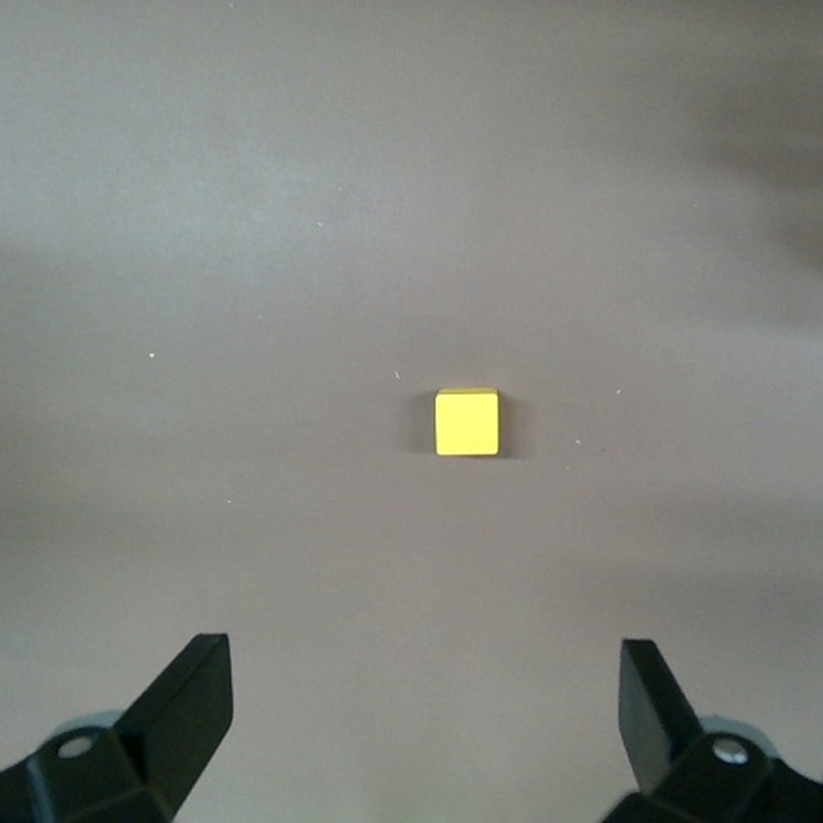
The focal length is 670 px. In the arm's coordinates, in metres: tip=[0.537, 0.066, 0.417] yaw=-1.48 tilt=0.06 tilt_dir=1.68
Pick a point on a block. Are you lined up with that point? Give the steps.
Block: at (465, 410)
Where the gripper would land: (487, 434)
Gap right in the picture ≈ -0.017 m
Gap up in the picture ≈ 0.019 m
Picture right, in the arm's axes = (cos(yaw), sin(yaw)) = (cos(-1.48), sin(-1.48)) = (0.091, -0.996)
Picture up, in the arm's axes = (-sin(yaw), cos(yaw)) = (0.996, 0.091)
Move = gap right × picture right + gap up × picture up = -0.017 × (0.091, -0.996) + 0.019 × (0.996, 0.091) = (0.017, 0.019) m
Goal = tip + move = (0.537, 0.066) + (0.017, 0.019) = (0.554, 0.085) m
Length of the move = √(0.017² + 0.019²) = 0.025 m
Lined up (within 0.02 m)? 0.025 ≥ 0.02, so no
